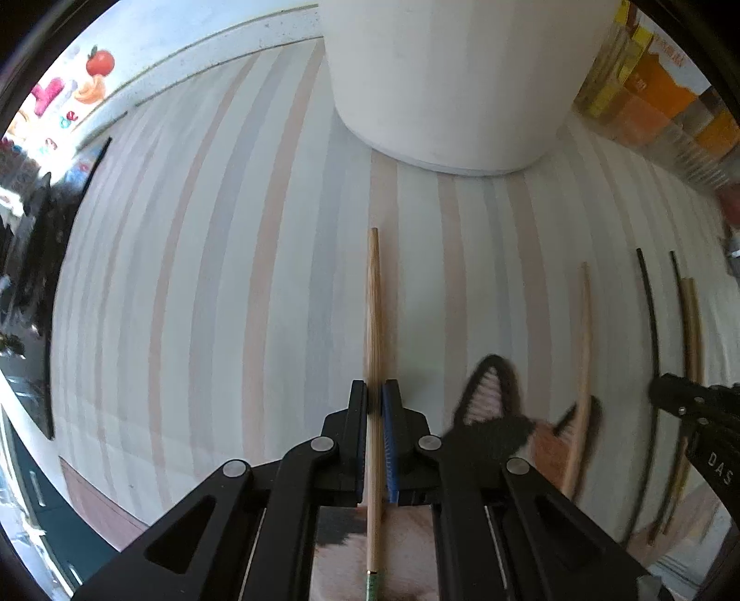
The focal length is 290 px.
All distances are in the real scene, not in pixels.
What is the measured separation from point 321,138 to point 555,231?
5.93 inches

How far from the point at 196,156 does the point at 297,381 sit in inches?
7.24

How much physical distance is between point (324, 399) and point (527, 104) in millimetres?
164

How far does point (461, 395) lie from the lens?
12.2cm

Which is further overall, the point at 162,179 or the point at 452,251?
the point at 162,179

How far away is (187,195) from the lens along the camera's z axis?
15.3 centimetres

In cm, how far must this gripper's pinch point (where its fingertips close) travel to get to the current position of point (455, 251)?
7.7

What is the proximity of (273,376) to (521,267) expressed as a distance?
0.135 metres

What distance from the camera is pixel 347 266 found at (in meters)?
0.136

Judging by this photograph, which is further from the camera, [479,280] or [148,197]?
[148,197]

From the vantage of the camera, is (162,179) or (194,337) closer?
(194,337)

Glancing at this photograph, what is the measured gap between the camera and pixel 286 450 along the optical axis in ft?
0.403

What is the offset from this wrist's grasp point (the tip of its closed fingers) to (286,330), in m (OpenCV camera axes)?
(-0.041, -0.027, 0.002)

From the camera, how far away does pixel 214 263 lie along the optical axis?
142 millimetres

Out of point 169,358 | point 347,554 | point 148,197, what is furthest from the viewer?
point 148,197

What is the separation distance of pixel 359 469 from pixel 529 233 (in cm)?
13.9

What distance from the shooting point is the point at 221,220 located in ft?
0.480

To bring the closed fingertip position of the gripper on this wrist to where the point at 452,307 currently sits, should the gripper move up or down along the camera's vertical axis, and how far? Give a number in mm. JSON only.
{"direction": "up", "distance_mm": 38}

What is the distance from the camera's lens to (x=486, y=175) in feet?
0.450

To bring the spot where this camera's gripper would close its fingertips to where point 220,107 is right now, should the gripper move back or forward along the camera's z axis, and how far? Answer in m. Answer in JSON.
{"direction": "forward", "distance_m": 0.039}

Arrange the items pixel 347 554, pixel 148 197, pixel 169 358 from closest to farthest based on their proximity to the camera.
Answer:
pixel 347 554, pixel 169 358, pixel 148 197

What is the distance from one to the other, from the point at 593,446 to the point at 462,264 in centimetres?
12.9

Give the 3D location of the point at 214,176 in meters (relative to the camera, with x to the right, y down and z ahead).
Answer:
(-0.107, -0.093, 0.154)

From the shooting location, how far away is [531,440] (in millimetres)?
115

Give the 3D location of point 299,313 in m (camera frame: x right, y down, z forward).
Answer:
(-0.035, 0.000, 0.134)

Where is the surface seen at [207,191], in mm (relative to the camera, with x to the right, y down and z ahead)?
(-109, -81, 152)

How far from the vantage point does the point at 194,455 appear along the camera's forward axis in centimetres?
12.5
